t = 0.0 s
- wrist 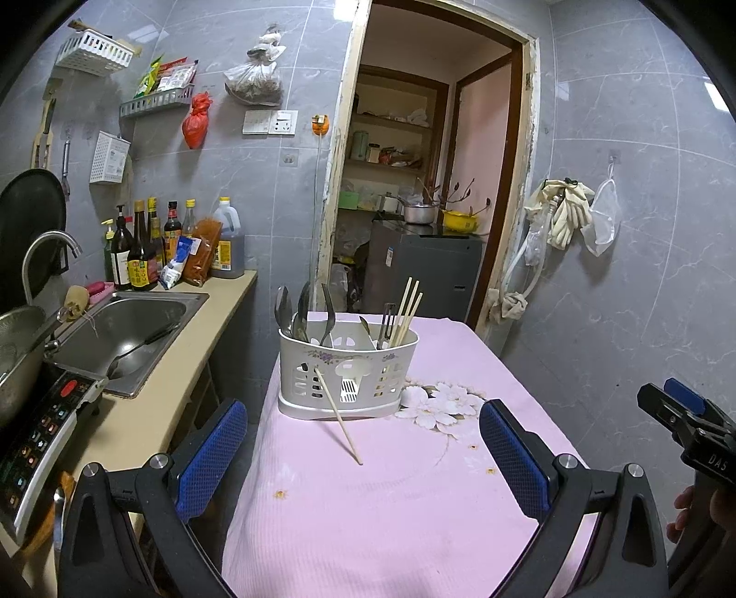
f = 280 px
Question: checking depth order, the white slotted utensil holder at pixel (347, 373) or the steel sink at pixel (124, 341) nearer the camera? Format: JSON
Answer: {"value": "white slotted utensil holder"}

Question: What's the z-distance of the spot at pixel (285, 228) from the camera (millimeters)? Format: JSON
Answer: {"value_mm": 867}

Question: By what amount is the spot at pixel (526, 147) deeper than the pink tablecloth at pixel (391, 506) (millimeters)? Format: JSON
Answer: {"value_mm": 552}

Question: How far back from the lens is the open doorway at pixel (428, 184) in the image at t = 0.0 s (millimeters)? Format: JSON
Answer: {"value_mm": 1999}

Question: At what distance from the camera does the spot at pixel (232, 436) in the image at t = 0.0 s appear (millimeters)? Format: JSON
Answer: {"value_mm": 93}

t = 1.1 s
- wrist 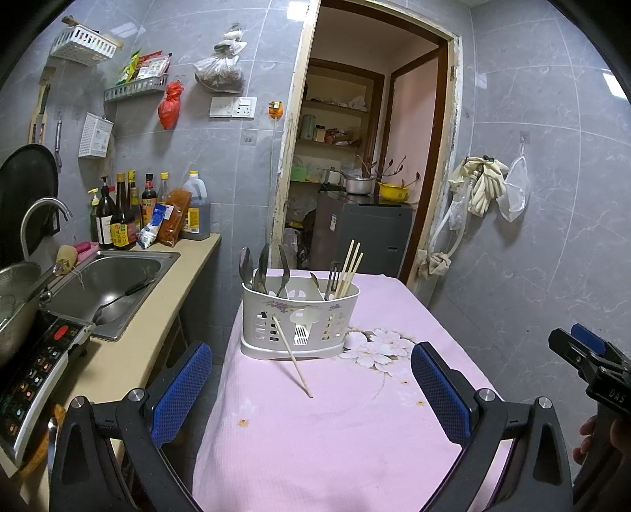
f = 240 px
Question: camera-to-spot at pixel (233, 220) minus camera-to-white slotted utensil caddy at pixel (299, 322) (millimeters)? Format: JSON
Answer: {"value_mm": 544}

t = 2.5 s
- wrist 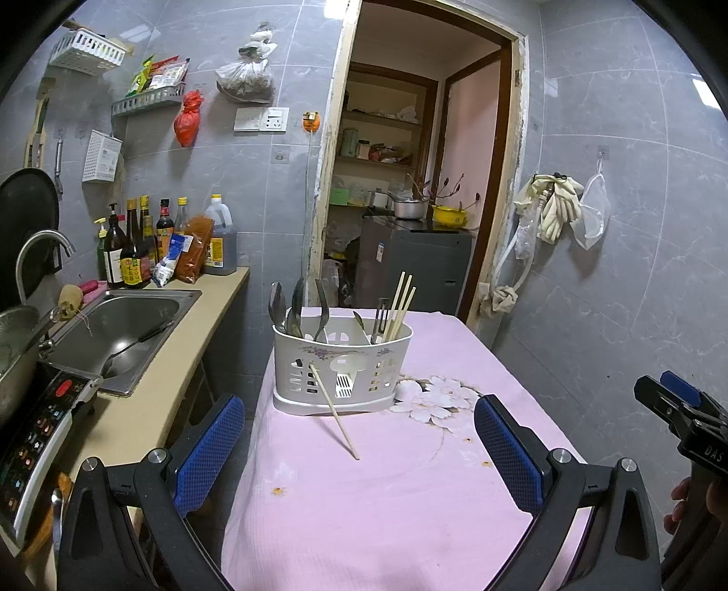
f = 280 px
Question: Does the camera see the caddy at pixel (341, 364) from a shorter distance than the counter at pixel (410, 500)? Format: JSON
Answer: {"value": false}

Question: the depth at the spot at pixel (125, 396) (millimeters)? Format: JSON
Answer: {"value_mm": 311}

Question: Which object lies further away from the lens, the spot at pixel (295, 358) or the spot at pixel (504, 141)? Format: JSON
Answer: {"value": "spot at pixel (504, 141)"}

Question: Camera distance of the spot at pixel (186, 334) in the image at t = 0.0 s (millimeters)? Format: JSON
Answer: {"value_mm": 508}

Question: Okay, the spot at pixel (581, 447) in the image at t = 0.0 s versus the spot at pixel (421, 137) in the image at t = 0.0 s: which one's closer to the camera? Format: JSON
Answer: {"value": "spot at pixel (581, 447) in the image at t = 0.0 s"}

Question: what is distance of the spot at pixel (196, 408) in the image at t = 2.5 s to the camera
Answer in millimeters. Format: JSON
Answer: {"value_mm": 967}

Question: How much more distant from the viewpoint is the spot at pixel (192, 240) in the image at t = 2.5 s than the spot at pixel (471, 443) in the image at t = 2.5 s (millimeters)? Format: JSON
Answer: {"value_mm": 346}

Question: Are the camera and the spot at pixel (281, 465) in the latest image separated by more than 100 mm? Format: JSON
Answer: {"value": true}

